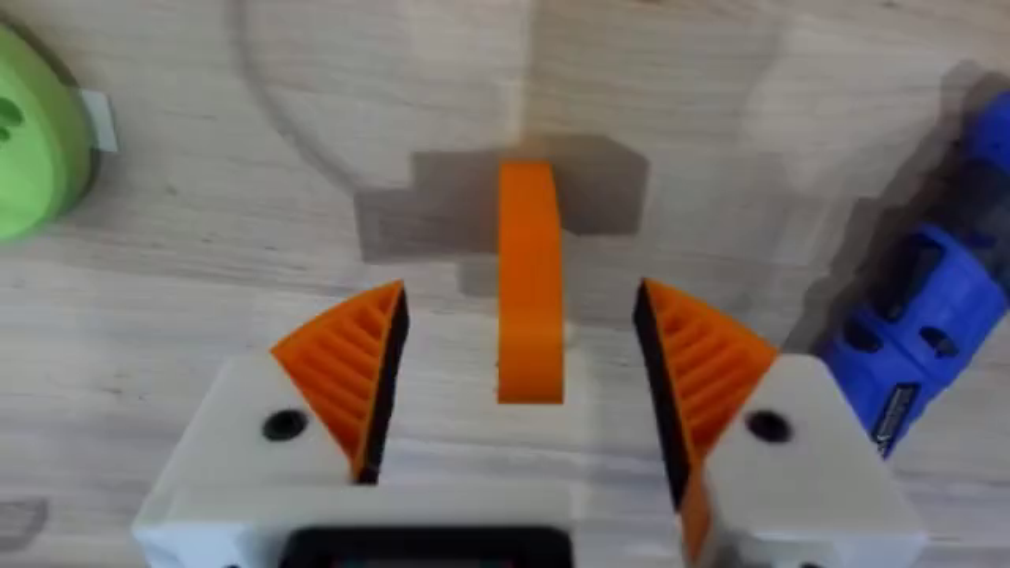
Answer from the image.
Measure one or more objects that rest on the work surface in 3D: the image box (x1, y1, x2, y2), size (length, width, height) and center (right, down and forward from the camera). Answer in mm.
- orange rectangular block: [499, 163, 563, 404]; [40, 19, 89]; [7, -9, 193] mm

